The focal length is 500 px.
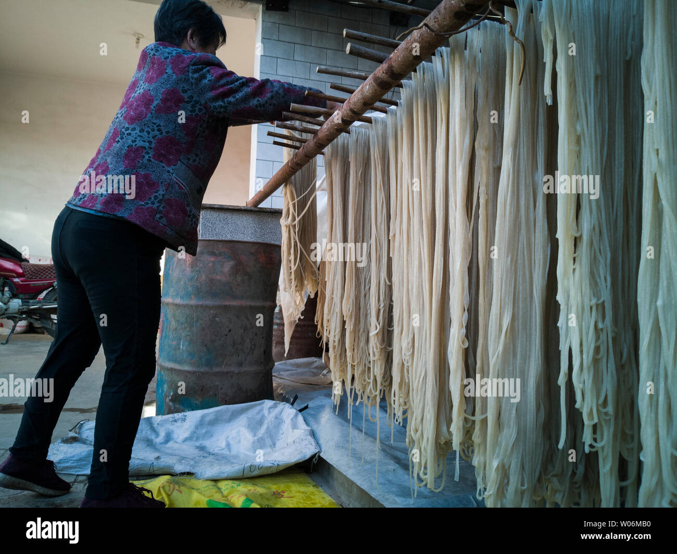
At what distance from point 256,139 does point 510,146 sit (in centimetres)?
378

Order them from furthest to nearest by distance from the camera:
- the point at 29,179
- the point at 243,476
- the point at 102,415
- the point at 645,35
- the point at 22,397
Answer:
the point at 29,179, the point at 22,397, the point at 243,476, the point at 102,415, the point at 645,35

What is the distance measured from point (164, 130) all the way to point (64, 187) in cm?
782

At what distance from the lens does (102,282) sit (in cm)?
143

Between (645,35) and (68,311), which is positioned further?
(68,311)

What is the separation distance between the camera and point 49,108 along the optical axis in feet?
26.4

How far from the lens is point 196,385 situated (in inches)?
107

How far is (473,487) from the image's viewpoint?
1756mm

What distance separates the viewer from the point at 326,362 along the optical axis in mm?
3506

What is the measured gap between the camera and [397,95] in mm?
5012

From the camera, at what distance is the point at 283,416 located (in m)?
2.53

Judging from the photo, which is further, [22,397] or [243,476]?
[22,397]

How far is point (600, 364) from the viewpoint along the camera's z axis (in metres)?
0.99

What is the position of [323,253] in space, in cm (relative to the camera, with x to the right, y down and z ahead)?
(-8, -12, 262)

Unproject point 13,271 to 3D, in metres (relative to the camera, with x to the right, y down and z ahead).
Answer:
(-4.29, -0.07, 6.60)

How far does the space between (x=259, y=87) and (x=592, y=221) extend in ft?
3.56

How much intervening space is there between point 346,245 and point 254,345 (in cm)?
104

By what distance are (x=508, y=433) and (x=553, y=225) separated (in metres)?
0.49

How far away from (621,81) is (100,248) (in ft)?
4.50

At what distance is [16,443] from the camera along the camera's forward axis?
166 centimetres

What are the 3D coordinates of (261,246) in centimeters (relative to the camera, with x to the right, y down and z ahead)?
(-44, -17, 285)

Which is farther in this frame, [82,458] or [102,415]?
[82,458]

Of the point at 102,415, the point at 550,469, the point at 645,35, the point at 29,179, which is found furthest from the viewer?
the point at 29,179
